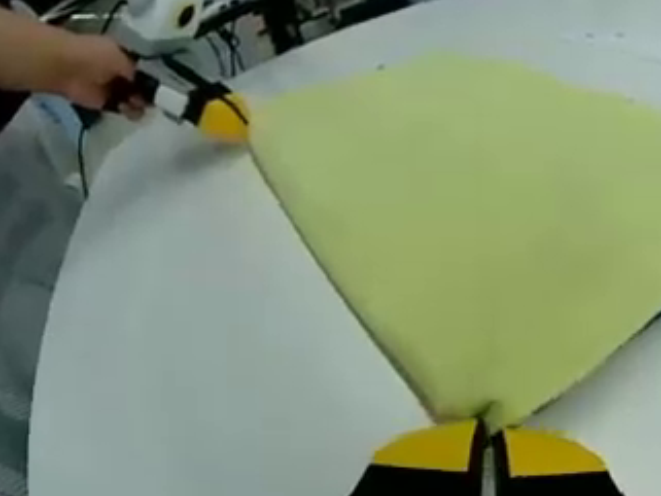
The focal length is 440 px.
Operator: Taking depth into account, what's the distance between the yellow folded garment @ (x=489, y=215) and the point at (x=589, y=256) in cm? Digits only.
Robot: 5.5
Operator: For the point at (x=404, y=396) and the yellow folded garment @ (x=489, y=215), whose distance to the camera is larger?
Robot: yellow folded garment @ (x=489, y=215)
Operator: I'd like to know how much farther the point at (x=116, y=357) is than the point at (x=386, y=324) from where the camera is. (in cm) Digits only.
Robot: 6.3
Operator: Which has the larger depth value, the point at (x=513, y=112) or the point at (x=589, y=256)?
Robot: point at (x=513, y=112)
